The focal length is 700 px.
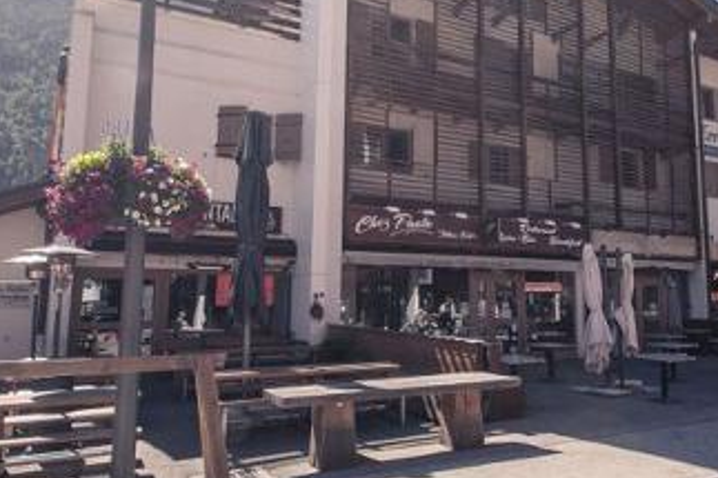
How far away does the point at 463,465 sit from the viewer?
7.67 meters

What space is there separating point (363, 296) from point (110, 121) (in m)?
7.33

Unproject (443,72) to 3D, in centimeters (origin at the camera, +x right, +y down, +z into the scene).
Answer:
(229, -447, 1827)

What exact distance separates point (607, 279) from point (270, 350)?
10.1 metres

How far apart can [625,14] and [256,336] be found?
15.7m

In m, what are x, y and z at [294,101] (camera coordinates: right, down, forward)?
(-1.69, -3.83, 19.46)

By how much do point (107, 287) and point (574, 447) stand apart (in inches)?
457

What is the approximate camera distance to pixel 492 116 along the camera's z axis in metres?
18.8

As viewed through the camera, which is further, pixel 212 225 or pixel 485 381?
pixel 212 225

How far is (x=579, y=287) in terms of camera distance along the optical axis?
19620mm

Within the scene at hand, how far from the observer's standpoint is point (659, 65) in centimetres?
2246

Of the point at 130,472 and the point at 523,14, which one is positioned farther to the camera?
the point at 523,14

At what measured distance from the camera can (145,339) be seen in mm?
16762

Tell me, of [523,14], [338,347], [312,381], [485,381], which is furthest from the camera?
[523,14]

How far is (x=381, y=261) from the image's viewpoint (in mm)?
16826

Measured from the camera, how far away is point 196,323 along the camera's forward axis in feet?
56.3

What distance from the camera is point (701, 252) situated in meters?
22.0

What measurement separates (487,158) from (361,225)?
15.4 feet

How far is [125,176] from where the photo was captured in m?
7.17

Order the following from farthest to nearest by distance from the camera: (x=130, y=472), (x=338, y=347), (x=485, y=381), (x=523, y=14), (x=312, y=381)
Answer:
(x=523, y=14) → (x=338, y=347) → (x=312, y=381) → (x=485, y=381) → (x=130, y=472)

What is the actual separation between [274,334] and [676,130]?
14.9 m

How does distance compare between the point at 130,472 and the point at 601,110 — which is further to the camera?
the point at 601,110

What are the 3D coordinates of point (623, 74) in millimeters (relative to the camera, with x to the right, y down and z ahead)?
(8636, -5374, 21532)
